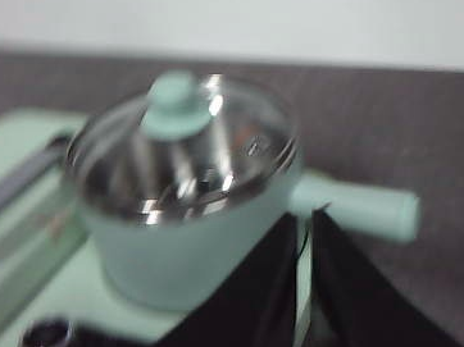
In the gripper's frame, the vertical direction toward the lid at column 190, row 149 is down.
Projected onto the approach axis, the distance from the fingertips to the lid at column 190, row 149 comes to 10.3 inches.
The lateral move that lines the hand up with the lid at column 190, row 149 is 3.1 inches left.
